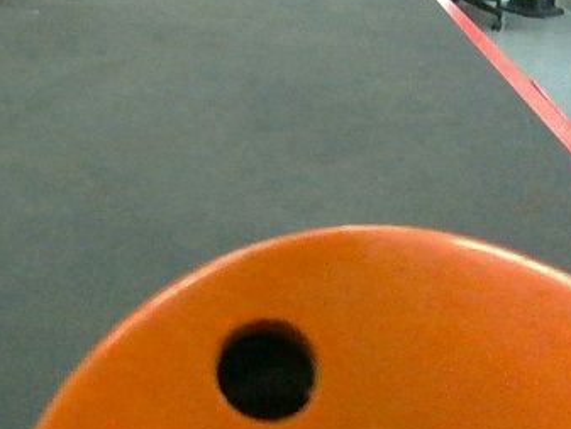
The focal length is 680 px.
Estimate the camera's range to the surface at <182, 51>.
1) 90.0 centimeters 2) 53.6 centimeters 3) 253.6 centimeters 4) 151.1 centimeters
1)
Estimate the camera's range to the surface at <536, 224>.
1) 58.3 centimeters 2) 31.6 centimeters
1)
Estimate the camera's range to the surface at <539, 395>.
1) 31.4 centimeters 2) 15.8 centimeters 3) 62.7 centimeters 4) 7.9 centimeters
4)
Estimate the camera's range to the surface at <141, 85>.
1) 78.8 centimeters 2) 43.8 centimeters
1)
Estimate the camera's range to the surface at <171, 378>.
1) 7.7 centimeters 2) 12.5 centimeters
1)
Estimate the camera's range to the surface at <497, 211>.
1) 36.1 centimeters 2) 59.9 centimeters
2)
